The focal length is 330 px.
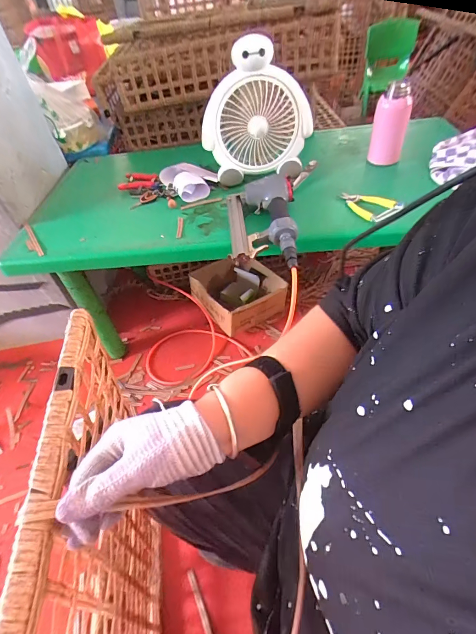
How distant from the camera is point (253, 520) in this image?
1.255 ft

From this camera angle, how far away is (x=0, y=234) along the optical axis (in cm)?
83.9

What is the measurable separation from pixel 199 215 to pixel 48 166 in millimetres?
573

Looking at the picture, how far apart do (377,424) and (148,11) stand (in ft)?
4.982

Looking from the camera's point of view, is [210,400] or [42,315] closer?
[210,400]

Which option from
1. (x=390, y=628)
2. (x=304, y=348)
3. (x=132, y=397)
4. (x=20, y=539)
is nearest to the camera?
(x=390, y=628)

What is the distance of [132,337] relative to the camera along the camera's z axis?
3.788 ft

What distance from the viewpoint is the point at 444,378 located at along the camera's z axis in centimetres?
17.8

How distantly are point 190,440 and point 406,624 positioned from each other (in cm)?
16.1

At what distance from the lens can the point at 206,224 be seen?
737 mm

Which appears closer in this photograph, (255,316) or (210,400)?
(210,400)

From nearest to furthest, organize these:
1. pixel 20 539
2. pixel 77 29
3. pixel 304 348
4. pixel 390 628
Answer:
pixel 390 628 < pixel 20 539 < pixel 304 348 < pixel 77 29

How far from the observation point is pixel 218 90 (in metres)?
0.741

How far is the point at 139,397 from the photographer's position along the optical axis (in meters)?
1.007

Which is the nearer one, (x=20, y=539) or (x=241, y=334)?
(x=20, y=539)

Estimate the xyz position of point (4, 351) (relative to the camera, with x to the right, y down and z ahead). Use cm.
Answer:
(-85.5, 12.7, 119.7)

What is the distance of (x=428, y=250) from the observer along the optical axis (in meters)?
0.227

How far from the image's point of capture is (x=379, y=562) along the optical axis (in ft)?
0.570

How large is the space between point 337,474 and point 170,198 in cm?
75.3

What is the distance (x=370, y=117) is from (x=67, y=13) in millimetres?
1383

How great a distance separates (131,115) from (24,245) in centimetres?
53.2

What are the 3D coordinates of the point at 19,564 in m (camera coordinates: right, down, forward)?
(-0.146, 0.165, 0.216)

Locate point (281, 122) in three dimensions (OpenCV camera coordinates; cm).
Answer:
(9.4, -41.4, 70.4)
